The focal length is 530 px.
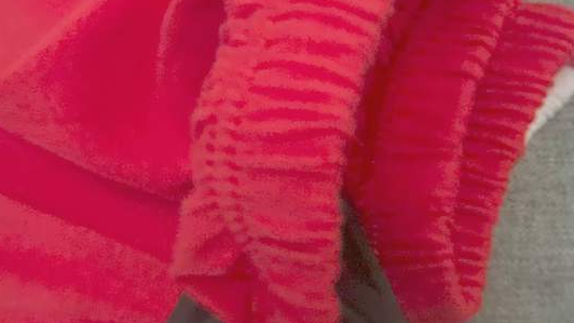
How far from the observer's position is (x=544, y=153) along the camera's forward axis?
0.337ft

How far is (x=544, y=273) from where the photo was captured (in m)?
0.091

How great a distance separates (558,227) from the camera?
9.5 cm

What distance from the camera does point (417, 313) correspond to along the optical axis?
0.087 meters

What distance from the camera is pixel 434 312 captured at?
0.286 feet

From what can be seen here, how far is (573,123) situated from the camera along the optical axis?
4.15 inches
